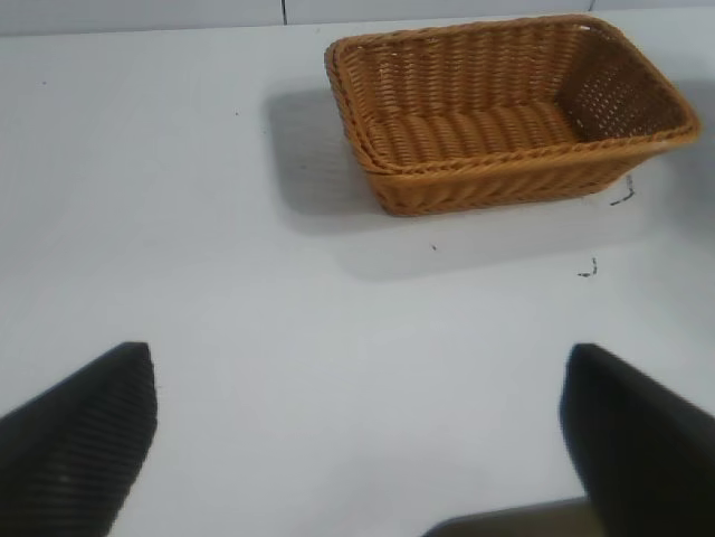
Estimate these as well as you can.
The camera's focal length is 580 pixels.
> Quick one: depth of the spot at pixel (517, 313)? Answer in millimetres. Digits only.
410
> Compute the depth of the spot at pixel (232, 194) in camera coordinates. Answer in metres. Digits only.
0.470
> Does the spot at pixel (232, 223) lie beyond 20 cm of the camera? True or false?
True.
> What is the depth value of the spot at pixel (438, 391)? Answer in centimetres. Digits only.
37.1
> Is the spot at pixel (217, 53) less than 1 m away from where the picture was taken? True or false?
True.
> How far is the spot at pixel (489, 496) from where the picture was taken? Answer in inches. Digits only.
13.2
